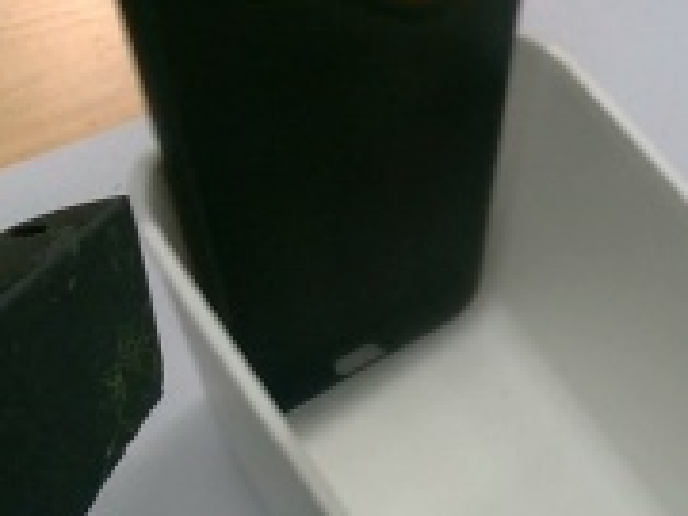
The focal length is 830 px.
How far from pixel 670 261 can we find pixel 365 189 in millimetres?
69

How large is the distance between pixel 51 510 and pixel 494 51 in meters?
0.14

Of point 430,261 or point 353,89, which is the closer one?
point 353,89

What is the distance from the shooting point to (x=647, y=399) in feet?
0.65

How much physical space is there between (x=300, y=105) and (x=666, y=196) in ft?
0.25

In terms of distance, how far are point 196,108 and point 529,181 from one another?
9.2 cm

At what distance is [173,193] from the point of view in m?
0.16

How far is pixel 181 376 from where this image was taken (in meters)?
0.24

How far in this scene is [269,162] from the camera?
0.549 ft

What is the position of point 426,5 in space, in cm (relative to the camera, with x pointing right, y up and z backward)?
(1.7, 4.9, -16.4)

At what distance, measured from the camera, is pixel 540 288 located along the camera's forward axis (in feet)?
0.74

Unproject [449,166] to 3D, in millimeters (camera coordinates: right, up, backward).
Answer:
(25, 22, -198)

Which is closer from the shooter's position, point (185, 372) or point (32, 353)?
point (32, 353)

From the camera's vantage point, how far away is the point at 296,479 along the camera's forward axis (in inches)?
5.23

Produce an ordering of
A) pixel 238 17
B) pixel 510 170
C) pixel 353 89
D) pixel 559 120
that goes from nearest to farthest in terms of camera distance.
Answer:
pixel 238 17
pixel 353 89
pixel 559 120
pixel 510 170

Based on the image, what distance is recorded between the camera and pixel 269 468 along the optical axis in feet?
0.54

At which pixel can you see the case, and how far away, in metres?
(326,131), 0.171 metres

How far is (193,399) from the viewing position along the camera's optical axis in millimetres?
235
